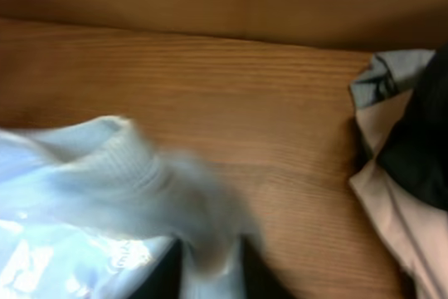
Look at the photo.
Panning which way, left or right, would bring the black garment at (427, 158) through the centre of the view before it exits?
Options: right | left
right
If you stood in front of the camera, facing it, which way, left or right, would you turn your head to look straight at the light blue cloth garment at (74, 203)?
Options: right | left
right
